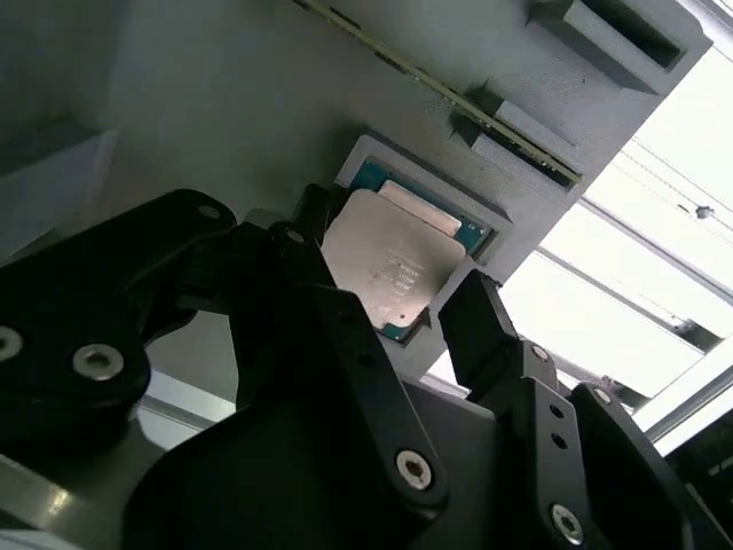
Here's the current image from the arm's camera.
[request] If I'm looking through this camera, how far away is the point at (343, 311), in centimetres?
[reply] The point at (343, 311) sits about 8.8 cm away.
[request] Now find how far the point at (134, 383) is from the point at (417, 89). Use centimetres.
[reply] Estimated: 11.3 cm.
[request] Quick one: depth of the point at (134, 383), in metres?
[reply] It's roughly 0.060 m from the lens.
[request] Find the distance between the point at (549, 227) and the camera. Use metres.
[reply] It's 0.156 m away.
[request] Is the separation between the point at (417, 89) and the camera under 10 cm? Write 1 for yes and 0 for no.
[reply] 0
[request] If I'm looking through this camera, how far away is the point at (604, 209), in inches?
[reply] Approximately 6.3 in.
